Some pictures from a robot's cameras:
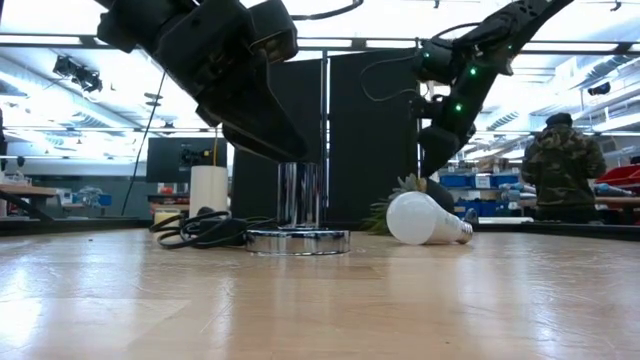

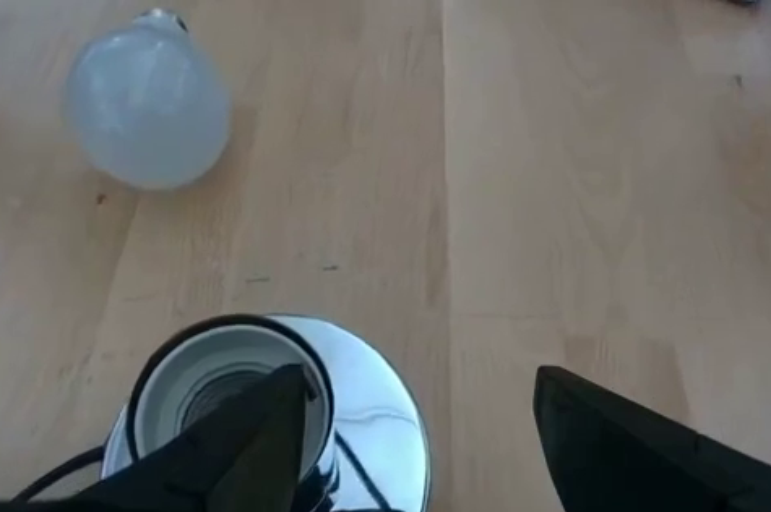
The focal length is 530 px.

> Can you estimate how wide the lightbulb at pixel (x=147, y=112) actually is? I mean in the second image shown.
5.8 cm
